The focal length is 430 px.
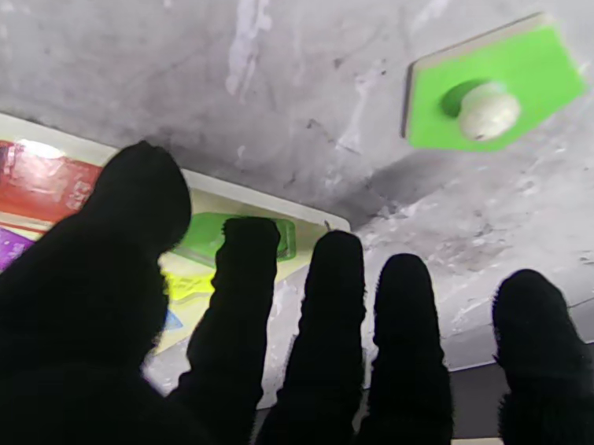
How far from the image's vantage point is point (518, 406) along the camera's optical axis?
117 mm

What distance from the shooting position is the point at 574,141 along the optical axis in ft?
0.431

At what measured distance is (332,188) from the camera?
0.142 meters

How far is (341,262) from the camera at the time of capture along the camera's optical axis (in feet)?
0.458

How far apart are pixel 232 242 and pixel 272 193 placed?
0.021m

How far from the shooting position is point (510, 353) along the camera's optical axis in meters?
0.122

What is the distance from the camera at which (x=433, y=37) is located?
0.094 meters

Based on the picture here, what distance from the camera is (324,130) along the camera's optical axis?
0.118 metres

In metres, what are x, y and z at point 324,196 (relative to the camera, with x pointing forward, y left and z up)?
(0.147, -0.009, 0.009)

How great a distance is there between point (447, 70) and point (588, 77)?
0.122 ft

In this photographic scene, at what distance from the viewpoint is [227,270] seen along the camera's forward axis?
5.33 inches

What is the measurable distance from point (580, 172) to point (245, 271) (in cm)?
11.4

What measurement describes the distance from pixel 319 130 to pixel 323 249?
0.137 ft

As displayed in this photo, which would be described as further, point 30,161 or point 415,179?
point 415,179

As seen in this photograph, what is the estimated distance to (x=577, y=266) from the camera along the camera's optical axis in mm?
218

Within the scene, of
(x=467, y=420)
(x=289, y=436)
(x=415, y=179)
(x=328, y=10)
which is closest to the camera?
(x=328, y=10)

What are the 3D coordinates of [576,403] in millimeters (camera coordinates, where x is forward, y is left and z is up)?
(110, -69, -45)

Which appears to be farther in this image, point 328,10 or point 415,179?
point 415,179

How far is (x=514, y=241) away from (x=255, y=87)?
139mm

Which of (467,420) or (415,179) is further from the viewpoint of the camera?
(467,420)

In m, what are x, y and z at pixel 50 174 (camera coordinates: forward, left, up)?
(0.116, 0.069, 0.013)

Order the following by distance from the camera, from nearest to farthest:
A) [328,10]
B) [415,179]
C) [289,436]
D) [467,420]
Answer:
1. [328,10]
2. [289,436]
3. [415,179]
4. [467,420]

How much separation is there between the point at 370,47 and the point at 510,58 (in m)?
0.033
